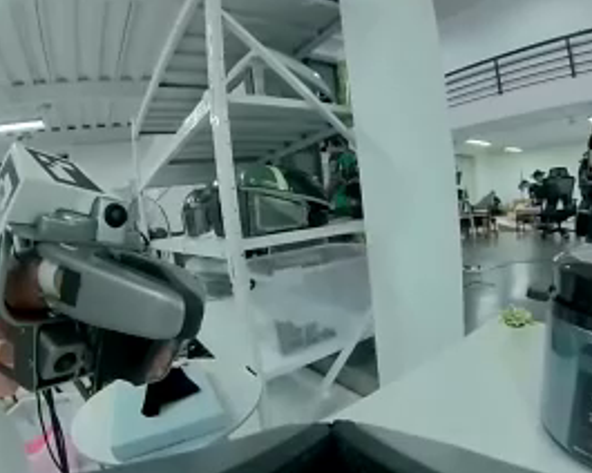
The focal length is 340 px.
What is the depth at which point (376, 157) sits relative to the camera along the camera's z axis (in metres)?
1.05

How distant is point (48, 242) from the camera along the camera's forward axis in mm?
189

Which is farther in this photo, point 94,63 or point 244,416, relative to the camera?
point 94,63

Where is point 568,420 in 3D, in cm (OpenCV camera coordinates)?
(29.8, 20.2, 27.0)

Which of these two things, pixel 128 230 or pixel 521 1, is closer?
pixel 128 230

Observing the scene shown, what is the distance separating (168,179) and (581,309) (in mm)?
2258

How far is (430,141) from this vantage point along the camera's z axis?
3.323 feet

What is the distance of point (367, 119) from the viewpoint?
1.06 m

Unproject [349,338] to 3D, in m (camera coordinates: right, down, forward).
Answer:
(0.194, 0.375, 1.195)

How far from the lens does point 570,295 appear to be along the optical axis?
0.29m

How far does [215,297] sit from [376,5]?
1709 millimetres

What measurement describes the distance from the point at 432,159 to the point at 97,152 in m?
5.53

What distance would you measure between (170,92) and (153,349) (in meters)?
1.95

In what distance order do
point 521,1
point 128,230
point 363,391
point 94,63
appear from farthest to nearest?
point 521,1 → point 94,63 → point 363,391 → point 128,230

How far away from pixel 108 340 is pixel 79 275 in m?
0.07

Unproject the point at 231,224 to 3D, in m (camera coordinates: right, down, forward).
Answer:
(-0.178, -0.035, 0.930)

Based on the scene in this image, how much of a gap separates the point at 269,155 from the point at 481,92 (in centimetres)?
592.6

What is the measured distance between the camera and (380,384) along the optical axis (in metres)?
1.16

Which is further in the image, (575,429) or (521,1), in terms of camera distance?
(521,1)

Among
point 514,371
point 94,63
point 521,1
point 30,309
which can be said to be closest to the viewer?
point 30,309

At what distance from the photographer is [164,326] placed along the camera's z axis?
0.526 feet

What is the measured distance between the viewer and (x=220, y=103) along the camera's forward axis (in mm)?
907

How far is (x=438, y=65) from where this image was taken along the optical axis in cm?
103.6
